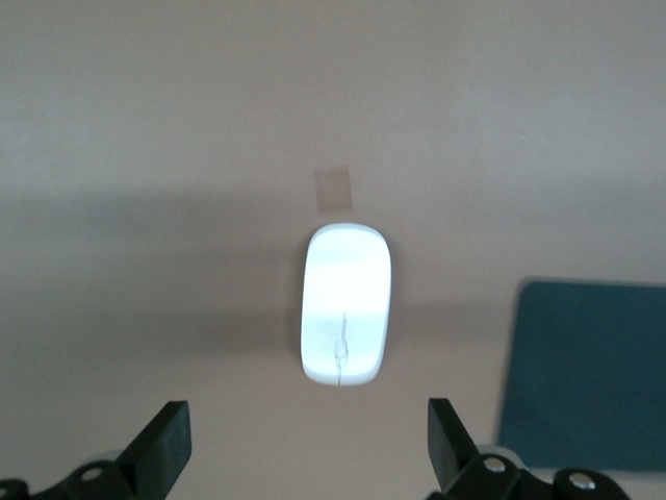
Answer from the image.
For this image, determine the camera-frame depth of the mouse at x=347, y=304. Approx. 28.2cm
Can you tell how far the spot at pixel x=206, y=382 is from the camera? Approx. 29.5cm
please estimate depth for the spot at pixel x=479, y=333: Approx. 29.8cm
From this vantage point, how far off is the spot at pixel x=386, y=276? Approx. 27.9cm
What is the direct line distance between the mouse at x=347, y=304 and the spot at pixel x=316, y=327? Approx. 2.7cm
